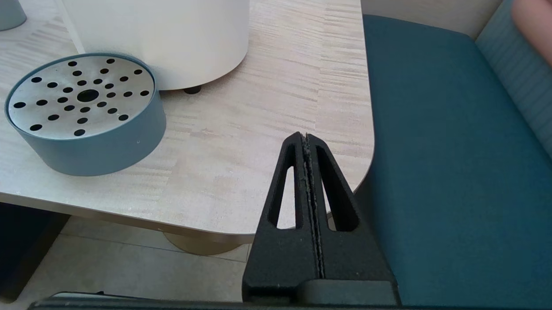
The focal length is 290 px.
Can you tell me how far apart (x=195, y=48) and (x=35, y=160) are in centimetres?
18.3

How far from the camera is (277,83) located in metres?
0.360

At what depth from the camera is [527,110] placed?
30.88 inches

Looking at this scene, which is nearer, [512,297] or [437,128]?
[512,297]

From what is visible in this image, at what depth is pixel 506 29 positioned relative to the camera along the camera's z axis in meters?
0.919

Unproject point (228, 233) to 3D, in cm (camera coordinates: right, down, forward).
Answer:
(-3.9, 6.4, 23.4)

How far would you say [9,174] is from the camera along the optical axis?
0.246m

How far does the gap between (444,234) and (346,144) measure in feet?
1.201

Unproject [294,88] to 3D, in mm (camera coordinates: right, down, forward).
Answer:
(23, -82, 356)

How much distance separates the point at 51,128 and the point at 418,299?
21.00 inches

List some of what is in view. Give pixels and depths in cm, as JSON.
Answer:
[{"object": "round perforated drip tray", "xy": [83, 111], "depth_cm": 24.2}]

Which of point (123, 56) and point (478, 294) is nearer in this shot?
point (123, 56)

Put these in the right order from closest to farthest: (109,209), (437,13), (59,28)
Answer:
(109,209) → (59,28) → (437,13)

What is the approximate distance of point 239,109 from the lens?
1.064 ft

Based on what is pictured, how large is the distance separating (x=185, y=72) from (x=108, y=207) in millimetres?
156

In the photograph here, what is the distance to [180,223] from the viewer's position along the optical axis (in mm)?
236

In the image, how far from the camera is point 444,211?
55.9cm

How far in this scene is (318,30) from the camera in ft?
1.471
